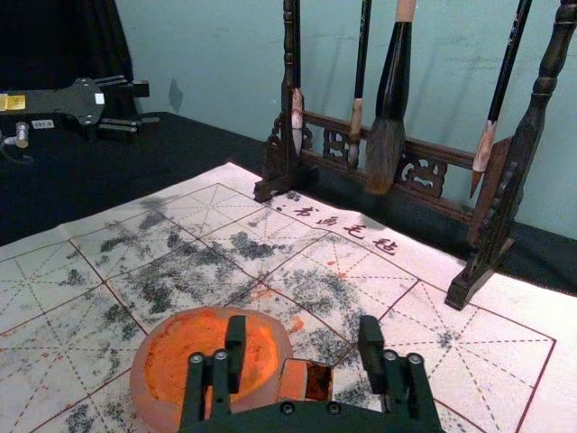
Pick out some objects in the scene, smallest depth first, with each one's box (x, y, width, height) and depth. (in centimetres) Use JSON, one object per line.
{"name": "orange paint dish", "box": [131, 308, 161, 125], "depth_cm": 22.4}
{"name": "calligraphy brush", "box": [470, 0, 62, 198], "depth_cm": 25.5}
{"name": "calligraphy brush", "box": [366, 0, 50, 195], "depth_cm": 30.0}
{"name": "calligraphy felt mat", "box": [0, 164, 577, 269], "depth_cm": 30.0}
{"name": "wooden brush stand", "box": [254, 0, 323, 310], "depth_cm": 31.4}
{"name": "calligraphy brush", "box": [348, 0, 23, 170], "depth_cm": 33.5}
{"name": "calligraphy brush", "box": [291, 0, 13, 156], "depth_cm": 38.5}

